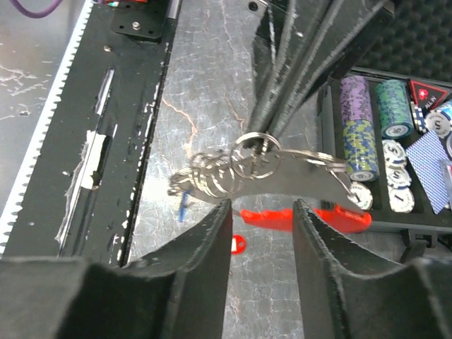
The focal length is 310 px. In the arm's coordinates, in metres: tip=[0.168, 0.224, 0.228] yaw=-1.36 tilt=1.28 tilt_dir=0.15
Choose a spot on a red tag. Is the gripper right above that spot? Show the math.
Red tag: pixel (241, 243)
Where the gripper would land: (226, 256)
Error right in the image ≈ 0.016 m
Error up in the image ≈ 0.016 m
Image right, in the arm's axes = (cos(yaw), sin(yaw)) = (cos(-1.36), sin(-1.36)) = (0.209, -0.978)
Image up, in the arm's axes = (-sin(yaw), cos(yaw)) = (0.978, 0.209)
Move = error right * image right + error up * image up = 0.016 * (0.209, -0.978) + 0.016 * (0.978, 0.209) = (0.019, -0.012) m
New position = tip + move = (0.168, 0.224) + (0.019, -0.012) = (0.187, 0.212) m
Distance to move = sqrt(0.019^2 + (-0.012)^2) = 0.022 m
Lined up (within 0.02 m)? 0.022 >= 0.02, so no
